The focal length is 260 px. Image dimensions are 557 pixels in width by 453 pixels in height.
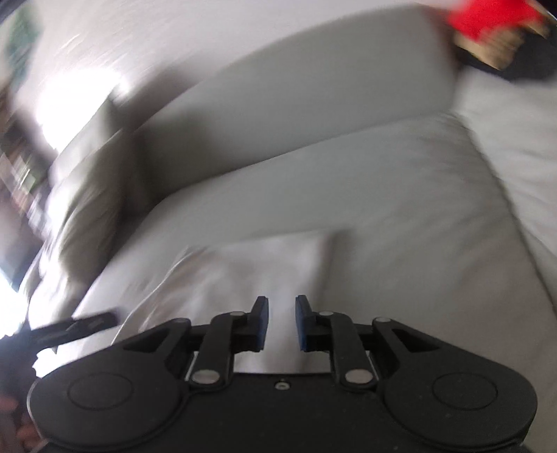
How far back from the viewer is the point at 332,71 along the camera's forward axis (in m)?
0.47

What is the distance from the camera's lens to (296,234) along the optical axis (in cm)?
28.5

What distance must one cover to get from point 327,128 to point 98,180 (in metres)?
0.62

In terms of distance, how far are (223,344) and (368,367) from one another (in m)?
0.04

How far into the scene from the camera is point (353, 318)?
0.17 meters

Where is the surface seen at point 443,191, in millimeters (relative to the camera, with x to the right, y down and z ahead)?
(170, -38, 230)

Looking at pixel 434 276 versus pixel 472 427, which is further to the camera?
pixel 434 276

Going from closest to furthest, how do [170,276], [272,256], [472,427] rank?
[472,427]
[272,256]
[170,276]

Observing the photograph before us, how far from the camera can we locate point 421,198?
0.24 m

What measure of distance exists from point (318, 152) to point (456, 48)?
37.6 centimetres

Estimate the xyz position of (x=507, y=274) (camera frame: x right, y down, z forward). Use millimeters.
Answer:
(157, 30, 127)

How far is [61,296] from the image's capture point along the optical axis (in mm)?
524

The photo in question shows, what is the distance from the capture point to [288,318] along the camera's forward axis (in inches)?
7.60

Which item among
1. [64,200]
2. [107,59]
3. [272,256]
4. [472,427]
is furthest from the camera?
[107,59]

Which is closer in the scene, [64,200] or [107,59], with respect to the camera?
[64,200]

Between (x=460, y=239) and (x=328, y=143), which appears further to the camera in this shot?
(x=328, y=143)

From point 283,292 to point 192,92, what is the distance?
657 millimetres

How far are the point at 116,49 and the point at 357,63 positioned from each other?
2.888 ft

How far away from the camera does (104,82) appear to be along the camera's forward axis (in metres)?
0.80

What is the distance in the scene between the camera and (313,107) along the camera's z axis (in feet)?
1.70

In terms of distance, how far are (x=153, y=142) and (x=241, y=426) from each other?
89.9 cm

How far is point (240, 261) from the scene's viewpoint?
287mm

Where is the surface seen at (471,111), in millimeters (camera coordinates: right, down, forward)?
(332, -207, 331)
